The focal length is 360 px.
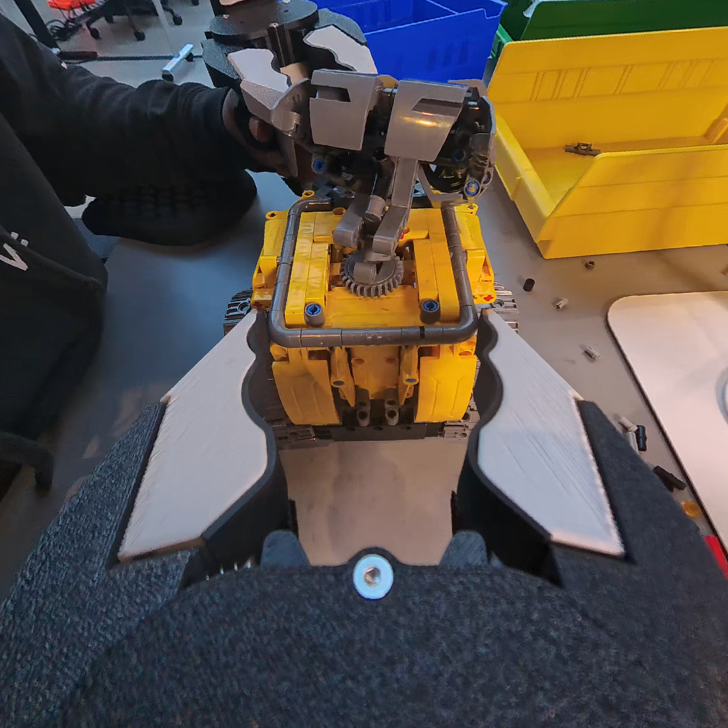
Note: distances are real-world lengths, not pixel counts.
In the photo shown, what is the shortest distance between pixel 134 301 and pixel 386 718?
0.35 metres

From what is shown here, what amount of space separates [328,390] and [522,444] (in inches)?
4.22

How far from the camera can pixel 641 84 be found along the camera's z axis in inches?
14.07

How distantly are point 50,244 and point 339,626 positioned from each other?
334 mm

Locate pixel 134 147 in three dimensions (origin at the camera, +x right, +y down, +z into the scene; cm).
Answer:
(-21.3, -20.4, 33.4)

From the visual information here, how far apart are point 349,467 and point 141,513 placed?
17.1cm

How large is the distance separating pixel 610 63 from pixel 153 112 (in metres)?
0.45

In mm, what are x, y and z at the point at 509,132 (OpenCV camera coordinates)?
(146, -231, 337)

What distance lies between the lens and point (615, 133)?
395 mm

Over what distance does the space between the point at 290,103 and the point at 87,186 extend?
0.34 m

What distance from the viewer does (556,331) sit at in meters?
0.27

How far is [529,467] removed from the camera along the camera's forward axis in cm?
7.2

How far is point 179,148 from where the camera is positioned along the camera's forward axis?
33.6cm

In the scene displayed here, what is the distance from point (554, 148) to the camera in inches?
15.89

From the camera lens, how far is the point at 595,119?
382 millimetres

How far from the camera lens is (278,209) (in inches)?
15.00

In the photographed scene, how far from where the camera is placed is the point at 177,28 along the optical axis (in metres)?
2.74

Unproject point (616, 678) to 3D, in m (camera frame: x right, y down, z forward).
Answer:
(0.030, 0.037, 0.044)
